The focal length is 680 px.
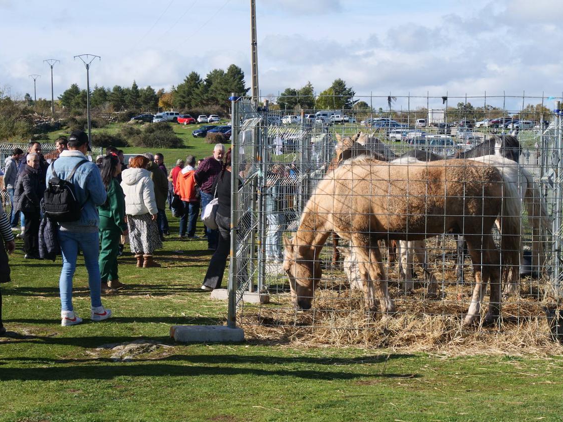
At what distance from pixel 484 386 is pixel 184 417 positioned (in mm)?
2392

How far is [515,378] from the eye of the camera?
18.4ft

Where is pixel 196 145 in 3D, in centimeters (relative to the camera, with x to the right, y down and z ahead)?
(-650, -500, 5215)

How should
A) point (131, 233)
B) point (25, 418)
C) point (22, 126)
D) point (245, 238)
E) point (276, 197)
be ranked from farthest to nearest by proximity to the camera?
point (22, 126) > point (131, 233) > point (276, 197) > point (245, 238) > point (25, 418)

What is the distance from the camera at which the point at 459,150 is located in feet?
29.6

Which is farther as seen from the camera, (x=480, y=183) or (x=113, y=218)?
(x=113, y=218)

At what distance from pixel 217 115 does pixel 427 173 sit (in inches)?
2763

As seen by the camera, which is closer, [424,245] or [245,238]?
[245,238]

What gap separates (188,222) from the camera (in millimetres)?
16993

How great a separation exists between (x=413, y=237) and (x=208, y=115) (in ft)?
238

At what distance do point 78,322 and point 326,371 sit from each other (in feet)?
10.0

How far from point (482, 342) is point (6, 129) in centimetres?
4742

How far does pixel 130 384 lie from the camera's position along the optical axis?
17.2ft

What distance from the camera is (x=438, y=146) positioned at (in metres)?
7.64

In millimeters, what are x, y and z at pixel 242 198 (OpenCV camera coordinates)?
(-465, -151, 7998)

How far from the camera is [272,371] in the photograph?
5723 millimetres

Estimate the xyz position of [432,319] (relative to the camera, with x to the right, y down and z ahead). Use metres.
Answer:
(1.58, 1.14, 7.13)

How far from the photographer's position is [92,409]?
461 centimetres

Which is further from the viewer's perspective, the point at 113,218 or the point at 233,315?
the point at 113,218

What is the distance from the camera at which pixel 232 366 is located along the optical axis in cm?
583

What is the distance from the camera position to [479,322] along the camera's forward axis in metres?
7.29

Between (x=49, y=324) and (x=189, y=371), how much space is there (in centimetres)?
247

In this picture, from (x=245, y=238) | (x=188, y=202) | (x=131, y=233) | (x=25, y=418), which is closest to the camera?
(x=25, y=418)
